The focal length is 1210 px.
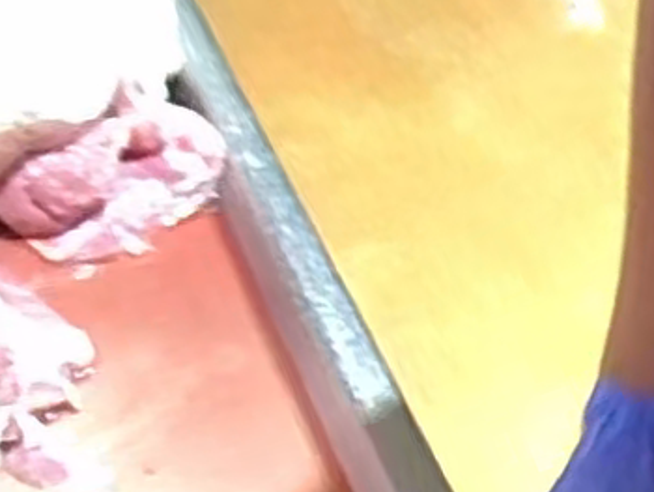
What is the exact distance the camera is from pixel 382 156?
1.962 m

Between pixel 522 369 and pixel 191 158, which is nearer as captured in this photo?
pixel 191 158

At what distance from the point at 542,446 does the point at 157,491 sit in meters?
1.092

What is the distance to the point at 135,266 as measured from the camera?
0.655 metres

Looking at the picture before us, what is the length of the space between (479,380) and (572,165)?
19.98 inches

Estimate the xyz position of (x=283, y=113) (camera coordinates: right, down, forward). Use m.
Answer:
(-0.071, -0.218, 2.038)

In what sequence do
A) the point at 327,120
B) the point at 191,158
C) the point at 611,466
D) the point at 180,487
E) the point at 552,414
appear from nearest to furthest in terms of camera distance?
the point at 611,466 < the point at 180,487 < the point at 191,158 < the point at 552,414 < the point at 327,120

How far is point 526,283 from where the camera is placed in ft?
5.803

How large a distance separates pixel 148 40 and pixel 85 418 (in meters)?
0.253

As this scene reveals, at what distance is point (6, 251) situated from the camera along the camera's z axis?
64.4 centimetres

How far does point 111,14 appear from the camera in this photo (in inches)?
28.37

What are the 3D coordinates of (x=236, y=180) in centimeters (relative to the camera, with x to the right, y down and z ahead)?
(-4.9, -3.6, 67.9)

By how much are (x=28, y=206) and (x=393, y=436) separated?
0.241 m

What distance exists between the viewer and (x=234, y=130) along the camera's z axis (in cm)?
70.3

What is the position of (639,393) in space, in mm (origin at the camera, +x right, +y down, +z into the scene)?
(88, 41, 332)

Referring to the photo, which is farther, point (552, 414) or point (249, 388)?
point (552, 414)

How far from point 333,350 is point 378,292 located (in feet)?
3.776

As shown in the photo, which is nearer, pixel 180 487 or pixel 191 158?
pixel 180 487

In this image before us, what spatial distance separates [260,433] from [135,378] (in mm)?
71

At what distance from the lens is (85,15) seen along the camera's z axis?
2.339 feet

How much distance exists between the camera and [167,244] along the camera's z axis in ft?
2.181

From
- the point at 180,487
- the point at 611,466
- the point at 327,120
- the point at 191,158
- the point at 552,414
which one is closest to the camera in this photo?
the point at 611,466

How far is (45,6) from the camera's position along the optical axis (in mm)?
699
